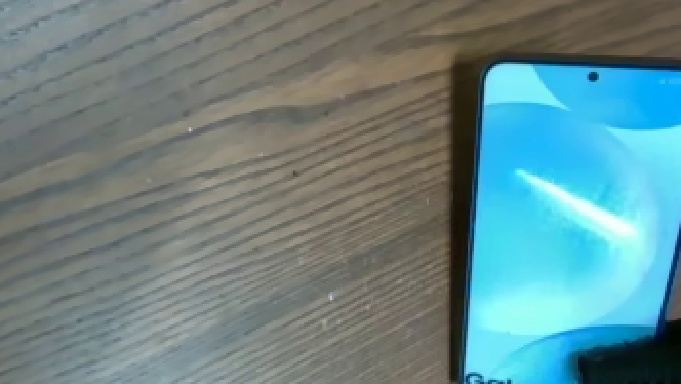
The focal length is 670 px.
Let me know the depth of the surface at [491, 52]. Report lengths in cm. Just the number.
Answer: 26.0
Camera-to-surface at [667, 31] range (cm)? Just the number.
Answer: 31.9
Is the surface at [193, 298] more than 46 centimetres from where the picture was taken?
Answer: no
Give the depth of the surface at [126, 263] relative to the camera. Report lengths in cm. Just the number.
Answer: 20.0
